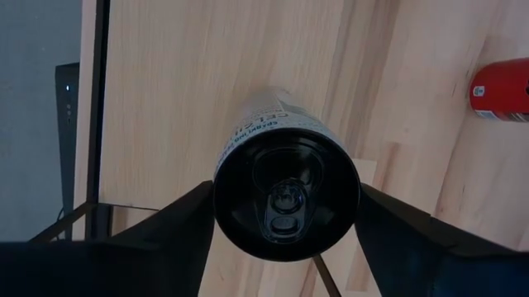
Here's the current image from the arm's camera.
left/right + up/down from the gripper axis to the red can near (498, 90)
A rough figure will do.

Move the gripper 0.23 meters to the right and 0.02 meters up.

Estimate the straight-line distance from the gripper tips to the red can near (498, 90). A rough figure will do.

It measures 0.29 meters.

